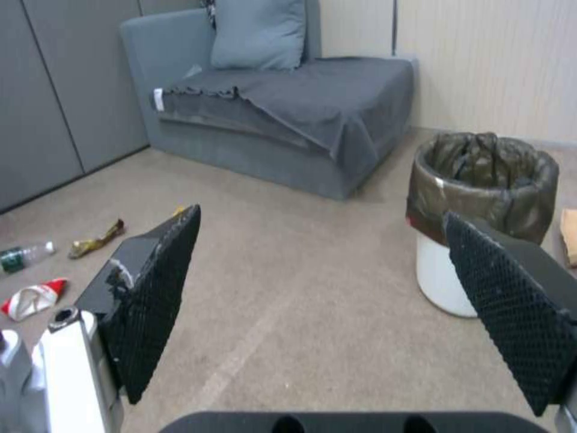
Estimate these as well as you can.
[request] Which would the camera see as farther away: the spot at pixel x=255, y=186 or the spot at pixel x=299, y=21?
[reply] The spot at pixel x=299, y=21.
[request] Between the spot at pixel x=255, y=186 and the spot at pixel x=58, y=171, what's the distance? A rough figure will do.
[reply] 1.2 m.
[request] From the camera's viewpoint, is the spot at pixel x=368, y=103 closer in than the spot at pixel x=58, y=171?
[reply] Yes.
